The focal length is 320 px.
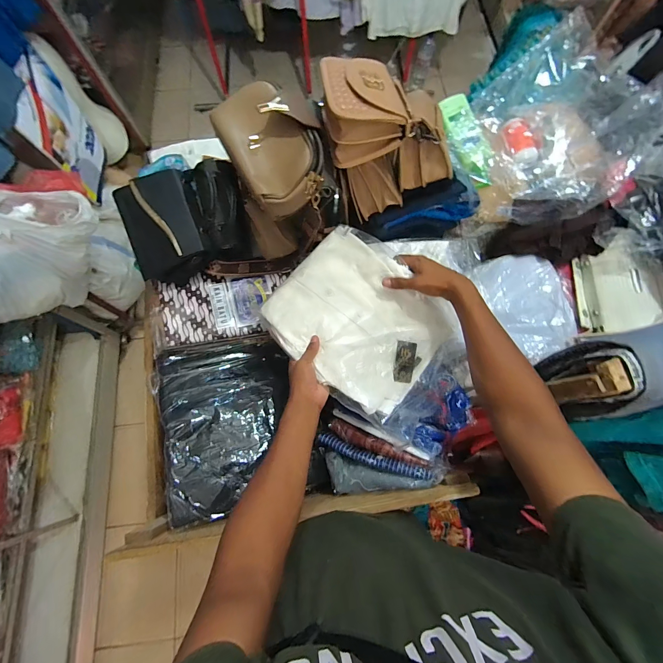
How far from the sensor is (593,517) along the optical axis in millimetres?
273

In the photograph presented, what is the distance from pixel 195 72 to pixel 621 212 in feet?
8.329

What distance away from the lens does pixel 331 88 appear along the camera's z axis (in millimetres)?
500

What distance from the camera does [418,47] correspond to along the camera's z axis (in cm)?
176.1

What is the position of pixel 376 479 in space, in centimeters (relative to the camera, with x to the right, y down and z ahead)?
(8.4, 27.3, 59.4)

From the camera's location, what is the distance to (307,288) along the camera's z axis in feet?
2.062

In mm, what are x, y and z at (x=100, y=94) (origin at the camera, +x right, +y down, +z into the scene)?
(-1088, -1114, 1514)

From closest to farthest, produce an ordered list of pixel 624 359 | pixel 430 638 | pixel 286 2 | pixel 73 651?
pixel 430 638
pixel 624 359
pixel 73 651
pixel 286 2

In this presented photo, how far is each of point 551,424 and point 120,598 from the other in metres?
1.589

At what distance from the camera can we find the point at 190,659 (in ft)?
0.815

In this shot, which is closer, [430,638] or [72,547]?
[430,638]

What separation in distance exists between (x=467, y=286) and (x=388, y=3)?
5.956ft

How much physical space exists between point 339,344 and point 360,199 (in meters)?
0.287

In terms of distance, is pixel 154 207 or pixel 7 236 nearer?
pixel 154 207

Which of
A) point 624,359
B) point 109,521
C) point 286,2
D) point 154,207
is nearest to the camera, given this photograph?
point 624,359

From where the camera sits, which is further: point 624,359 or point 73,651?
point 73,651

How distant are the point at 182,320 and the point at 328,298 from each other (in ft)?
1.040

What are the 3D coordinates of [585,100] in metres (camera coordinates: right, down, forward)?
(0.519, -0.472, 0.658)

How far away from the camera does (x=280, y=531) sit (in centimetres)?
38.6

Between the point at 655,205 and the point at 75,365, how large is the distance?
182.4cm

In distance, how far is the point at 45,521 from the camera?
3.555 ft

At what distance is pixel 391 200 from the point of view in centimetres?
63.2

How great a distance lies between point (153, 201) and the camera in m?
0.614
